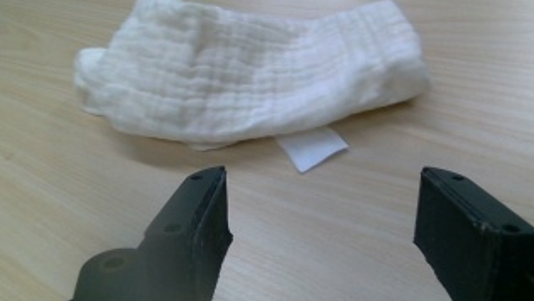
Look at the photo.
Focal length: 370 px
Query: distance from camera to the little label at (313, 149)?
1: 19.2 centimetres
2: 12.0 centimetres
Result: 1: 19.2 centimetres
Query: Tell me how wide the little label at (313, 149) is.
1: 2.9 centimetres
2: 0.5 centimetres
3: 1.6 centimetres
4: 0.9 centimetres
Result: 1: 2.9 centimetres
